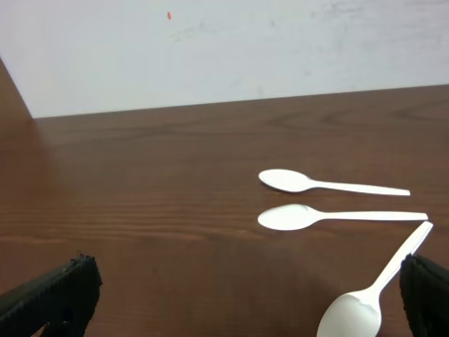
- Please find the distance between the utensil near (350, 320) and the gripper's fingertips.
- about 186mm
- What's the approach-axis offset to the white spoon near (290, 217) from the fingertips?
- about 209mm
- how far left or right do the fingers have to go to be in line with the white spoon near (290, 217)
- 48mm right
